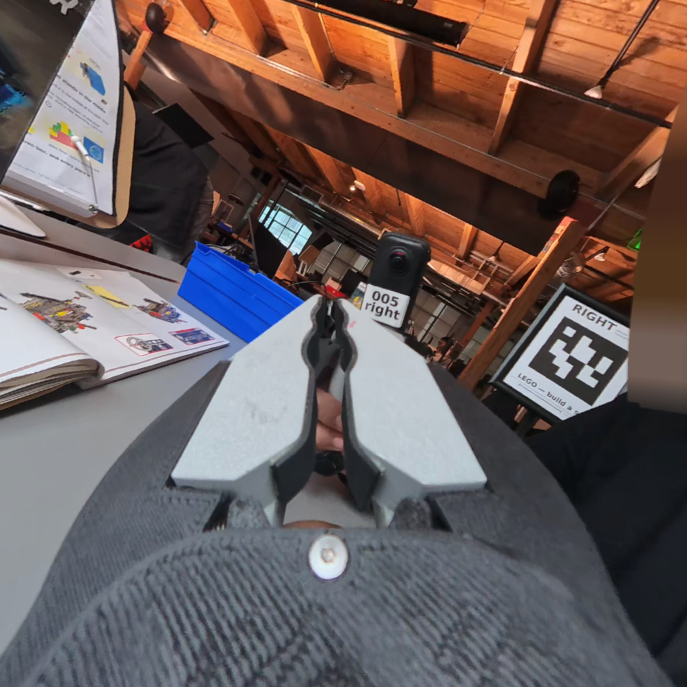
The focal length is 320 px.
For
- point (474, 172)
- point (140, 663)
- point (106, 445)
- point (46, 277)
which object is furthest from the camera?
point (474, 172)

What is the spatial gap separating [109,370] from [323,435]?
179 millimetres

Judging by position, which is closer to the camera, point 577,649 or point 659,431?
point 577,649

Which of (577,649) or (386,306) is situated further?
(386,306)

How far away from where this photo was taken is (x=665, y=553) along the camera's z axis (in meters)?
0.218

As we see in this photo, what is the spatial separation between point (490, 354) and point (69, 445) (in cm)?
400.2

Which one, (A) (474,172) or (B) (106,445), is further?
(A) (474,172)

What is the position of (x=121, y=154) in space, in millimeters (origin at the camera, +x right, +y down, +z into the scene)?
(-348, -296, 479)

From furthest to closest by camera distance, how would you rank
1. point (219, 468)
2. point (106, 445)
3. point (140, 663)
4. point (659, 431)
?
point (659, 431) > point (106, 445) > point (219, 468) > point (140, 663)

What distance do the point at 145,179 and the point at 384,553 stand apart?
1.423 m

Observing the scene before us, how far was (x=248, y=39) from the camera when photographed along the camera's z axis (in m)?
4.213

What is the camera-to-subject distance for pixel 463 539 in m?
0.057

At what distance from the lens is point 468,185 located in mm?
3961

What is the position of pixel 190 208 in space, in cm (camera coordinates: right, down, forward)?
(-62.2, -55.1, 126.7)

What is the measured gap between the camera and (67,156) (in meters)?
0.397

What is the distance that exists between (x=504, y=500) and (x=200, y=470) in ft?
0.196

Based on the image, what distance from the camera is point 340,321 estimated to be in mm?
119

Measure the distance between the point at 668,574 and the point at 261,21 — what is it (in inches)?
237.81

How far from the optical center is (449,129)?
3857 mm

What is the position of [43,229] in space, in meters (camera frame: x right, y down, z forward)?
(-0.453, -0.173, 0.463)

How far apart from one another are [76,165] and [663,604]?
0.700m

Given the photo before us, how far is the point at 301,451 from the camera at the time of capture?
0.072 meters

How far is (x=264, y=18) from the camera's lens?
401.3 cm
